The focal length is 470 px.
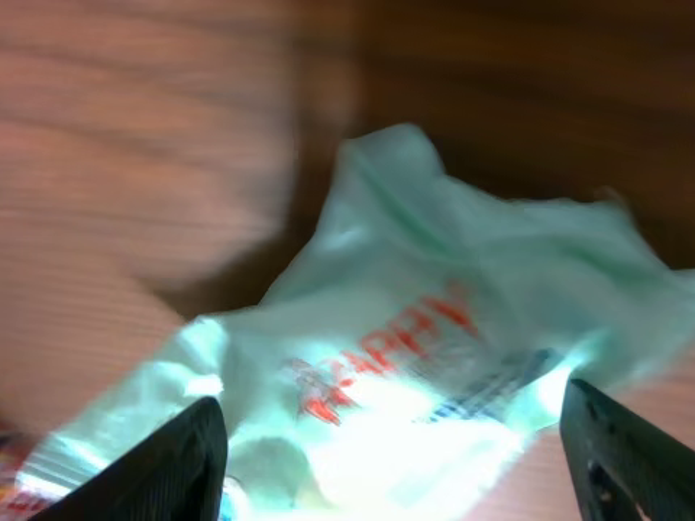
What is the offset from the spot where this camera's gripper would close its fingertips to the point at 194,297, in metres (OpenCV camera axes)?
(-0.044, -0.025, 0.024)

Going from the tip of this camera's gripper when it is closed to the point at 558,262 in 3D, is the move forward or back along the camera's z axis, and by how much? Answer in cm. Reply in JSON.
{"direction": "back", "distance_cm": 1.7}

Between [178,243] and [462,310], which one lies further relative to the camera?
[178,243]

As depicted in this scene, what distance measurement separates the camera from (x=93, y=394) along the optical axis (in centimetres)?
14.8

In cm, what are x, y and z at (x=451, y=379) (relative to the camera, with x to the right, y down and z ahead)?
(1.8, 2.1, 8.2)

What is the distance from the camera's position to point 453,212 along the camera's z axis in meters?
0.078

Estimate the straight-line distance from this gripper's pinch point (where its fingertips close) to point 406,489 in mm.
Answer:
16

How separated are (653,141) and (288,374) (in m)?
0.078

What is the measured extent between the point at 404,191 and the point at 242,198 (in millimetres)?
38

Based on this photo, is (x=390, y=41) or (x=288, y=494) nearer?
(x=390, y=41)

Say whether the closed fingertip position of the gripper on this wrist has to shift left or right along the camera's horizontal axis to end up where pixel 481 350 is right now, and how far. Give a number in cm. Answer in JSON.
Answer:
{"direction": "right", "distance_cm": 1.7}

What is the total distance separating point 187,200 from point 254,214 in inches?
0.61

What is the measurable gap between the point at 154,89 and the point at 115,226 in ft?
0.118

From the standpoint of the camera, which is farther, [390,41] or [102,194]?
[102,194]

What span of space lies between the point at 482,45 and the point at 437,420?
0.067 m

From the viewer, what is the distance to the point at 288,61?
0.086m

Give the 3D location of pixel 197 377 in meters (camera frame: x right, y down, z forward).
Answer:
(-0.029, 0.023, 0.094)

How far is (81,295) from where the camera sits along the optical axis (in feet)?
0.420

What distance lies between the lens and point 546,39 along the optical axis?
7.5 cm

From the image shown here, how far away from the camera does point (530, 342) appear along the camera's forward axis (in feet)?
0.263

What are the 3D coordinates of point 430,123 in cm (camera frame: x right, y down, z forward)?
(1.5, -2.5, 8.6)

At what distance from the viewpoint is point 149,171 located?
105 mm

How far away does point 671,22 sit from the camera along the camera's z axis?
0.227ft

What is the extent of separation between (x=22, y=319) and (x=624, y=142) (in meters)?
0.156

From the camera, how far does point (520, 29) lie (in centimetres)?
7.5
